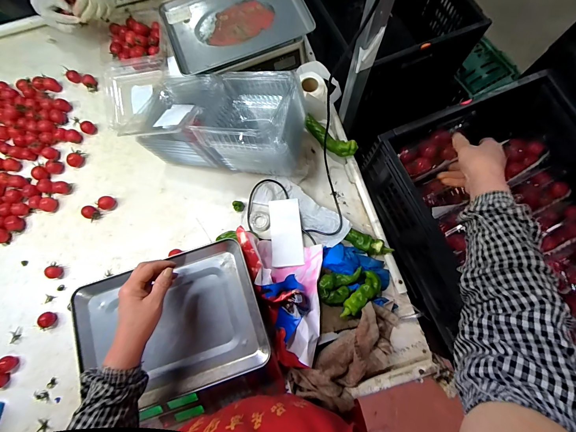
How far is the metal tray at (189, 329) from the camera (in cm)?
55.0
